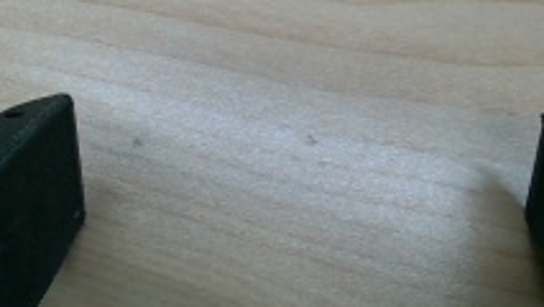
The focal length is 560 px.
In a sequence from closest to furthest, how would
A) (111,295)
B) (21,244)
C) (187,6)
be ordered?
(21,244) < (111,295) < (187,6)

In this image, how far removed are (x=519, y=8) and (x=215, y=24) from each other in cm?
6.7

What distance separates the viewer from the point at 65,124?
0.084m

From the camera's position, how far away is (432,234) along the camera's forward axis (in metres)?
0.102

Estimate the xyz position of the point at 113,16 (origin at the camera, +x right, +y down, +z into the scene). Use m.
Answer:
(-0.034, -0.030, 0.118)

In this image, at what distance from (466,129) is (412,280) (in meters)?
0.032

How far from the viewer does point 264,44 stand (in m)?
0.116

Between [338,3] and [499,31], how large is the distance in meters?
0.035

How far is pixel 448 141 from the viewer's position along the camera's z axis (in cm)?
10.9

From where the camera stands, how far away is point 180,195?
0.103 metres

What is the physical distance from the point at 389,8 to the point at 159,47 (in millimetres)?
51

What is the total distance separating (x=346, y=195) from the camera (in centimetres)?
10.4

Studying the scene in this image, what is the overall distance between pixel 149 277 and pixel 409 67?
0.216ft

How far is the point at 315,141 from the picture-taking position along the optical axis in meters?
0.108

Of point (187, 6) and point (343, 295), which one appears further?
point (187, 6)

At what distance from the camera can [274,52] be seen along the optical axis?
0.116 m

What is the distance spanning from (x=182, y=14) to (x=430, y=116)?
0.185ft

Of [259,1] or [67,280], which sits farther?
[259,1]

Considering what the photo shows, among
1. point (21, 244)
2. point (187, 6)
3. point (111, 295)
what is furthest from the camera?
point (187, 6)

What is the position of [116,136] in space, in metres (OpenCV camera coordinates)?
(-0.030, -0.003, 0.107)

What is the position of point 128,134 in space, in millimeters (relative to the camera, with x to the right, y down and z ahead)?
(-28, -4, 108)

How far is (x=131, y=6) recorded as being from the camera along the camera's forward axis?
11.9cm

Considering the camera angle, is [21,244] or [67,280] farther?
[67,280]
